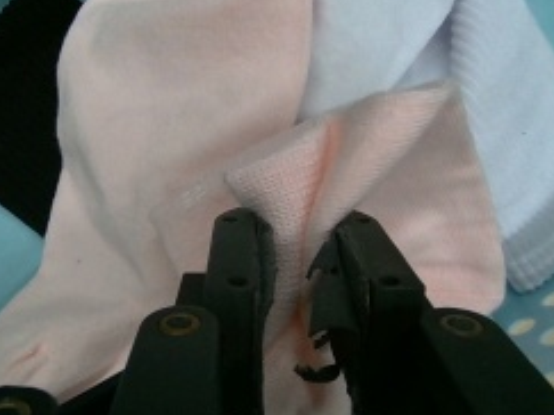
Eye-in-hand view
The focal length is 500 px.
camera depth of the white sock at (541, 156):
18.2 cm
farther one between the pink sock at (167, 96) and point (511, 240):
point (511, 240)
point (277, 169) → the white sock at (541, 156) length:
11.9 cm
which nearer point (306, 7) vs point (277, 169):
point (277, 169)
depth order point (525, 361) vs point (21, 210) - farther:
point (21, 210)
estimated depth of point (33, 133):
16.5 cm
real distance point (525, 361) to the pink sock at (167, 96):
11.9 cm
